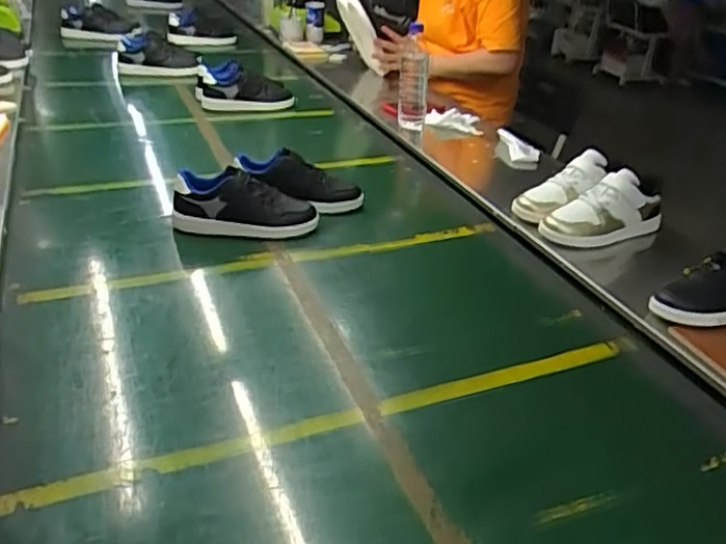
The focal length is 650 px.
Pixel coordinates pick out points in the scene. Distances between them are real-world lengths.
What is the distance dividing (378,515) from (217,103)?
1.32 meters

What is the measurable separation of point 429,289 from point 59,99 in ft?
4.75

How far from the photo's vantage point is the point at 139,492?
24.27 inches

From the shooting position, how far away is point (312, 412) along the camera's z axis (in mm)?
724

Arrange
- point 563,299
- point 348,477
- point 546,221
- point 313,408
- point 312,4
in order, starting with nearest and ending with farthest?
1. point 348,477
2. point 313,408
3. point 563,299
4. point 546,221
5. point 312,4

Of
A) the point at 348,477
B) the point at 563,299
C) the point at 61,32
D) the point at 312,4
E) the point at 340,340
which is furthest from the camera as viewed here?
the point at 61,32

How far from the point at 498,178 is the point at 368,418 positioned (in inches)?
40.28

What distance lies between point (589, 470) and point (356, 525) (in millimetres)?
242

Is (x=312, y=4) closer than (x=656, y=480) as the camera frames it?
No

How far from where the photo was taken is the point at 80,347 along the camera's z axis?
0.81 m

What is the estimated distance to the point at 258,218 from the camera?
3.527 ft

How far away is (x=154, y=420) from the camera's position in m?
0.70

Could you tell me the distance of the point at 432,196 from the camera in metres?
1.29

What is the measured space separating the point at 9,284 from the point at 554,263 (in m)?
0.81

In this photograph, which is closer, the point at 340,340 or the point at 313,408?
the point at 313,408

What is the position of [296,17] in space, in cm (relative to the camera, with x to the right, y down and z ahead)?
(-23.5, -90.4, 232.2)

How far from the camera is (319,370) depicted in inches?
30.76

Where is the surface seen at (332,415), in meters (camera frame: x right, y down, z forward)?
(-0.033, 0.157, 0.712)

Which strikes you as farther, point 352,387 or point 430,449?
point 352,387

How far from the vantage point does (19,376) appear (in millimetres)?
751

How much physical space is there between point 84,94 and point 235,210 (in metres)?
1.08

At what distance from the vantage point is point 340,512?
606mm

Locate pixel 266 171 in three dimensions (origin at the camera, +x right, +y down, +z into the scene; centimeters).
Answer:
(-16.1, -16.8, 109.7)
